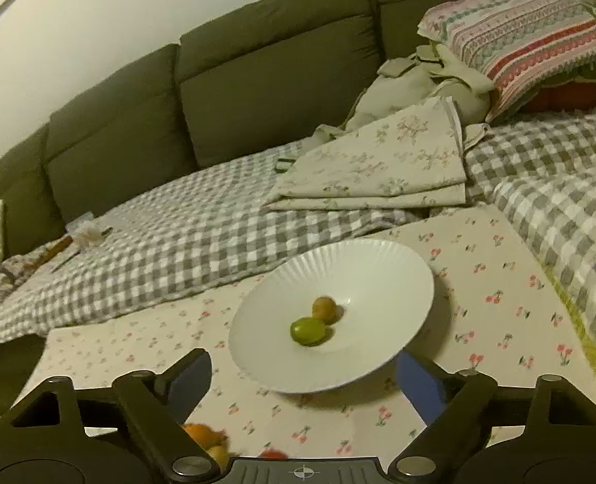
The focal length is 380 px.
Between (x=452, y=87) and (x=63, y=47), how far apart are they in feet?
4.593

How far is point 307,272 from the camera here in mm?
451

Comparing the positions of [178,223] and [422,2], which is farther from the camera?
[422,2]

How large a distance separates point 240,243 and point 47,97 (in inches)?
50.78

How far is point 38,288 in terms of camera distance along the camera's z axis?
745 millimetres

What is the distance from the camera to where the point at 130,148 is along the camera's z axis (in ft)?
3.499

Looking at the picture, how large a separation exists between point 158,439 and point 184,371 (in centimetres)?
4.0

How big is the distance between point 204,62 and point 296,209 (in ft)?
2.297

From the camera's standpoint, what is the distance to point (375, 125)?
0.636m

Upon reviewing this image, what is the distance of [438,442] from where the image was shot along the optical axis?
6.1 cm

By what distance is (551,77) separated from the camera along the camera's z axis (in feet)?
1.536

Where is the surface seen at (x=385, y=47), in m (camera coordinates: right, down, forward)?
(0.219, -0.497, 0.865)

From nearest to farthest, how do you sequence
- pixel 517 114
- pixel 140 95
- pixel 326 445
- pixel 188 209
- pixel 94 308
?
pixel 326 445
pixel 517 114
pixel 94 308
pixel 188 209
pixel 140 95

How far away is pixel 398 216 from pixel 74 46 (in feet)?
4.551

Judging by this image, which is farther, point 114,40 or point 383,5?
point 114,40

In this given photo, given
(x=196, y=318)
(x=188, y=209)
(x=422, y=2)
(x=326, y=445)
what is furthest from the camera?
(x=422, y=2)

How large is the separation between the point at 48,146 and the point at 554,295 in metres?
1.507

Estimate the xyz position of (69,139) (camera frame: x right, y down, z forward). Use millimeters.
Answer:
(-793, -368, 1131)

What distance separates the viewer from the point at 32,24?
3.598ft

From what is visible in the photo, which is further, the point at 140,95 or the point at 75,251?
the point at 140,95

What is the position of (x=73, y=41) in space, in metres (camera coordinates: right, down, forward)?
(-0.858, -0.779, 1.135)

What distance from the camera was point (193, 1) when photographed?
1.062m

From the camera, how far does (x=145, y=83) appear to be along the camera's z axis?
3.446 ft
